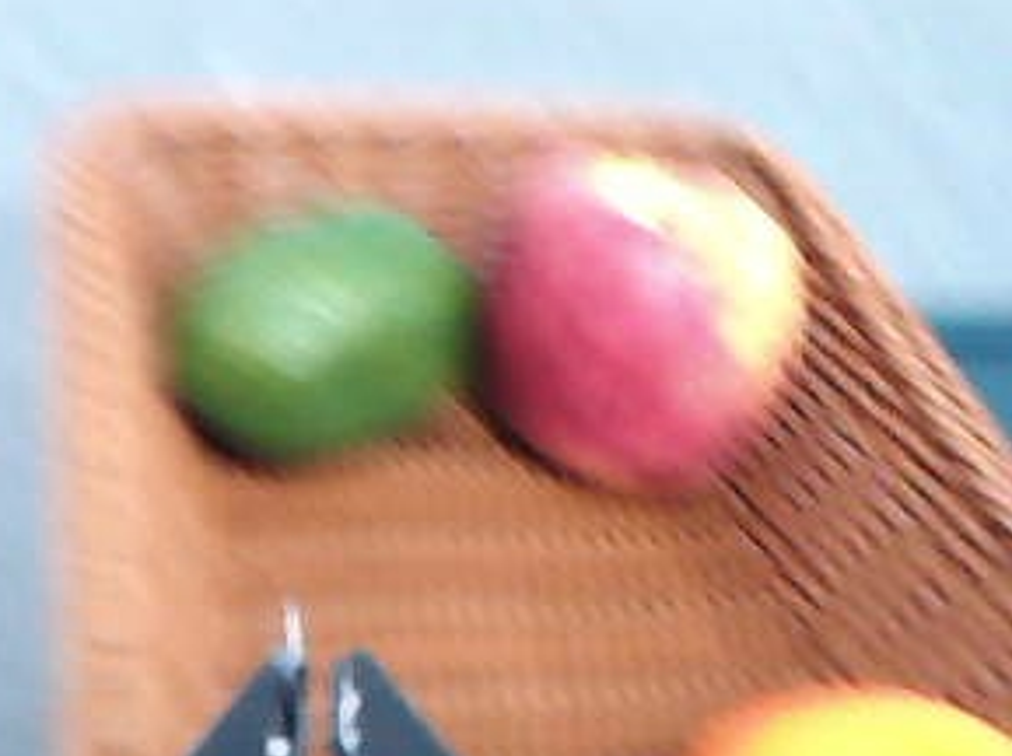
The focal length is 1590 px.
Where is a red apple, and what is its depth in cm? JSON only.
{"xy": [649, 306], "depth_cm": 34.7}
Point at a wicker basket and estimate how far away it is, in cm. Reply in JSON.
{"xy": [884, 544], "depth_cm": 34.7}
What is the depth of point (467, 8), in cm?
61.7
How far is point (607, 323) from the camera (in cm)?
35.0
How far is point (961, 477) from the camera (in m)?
0.334
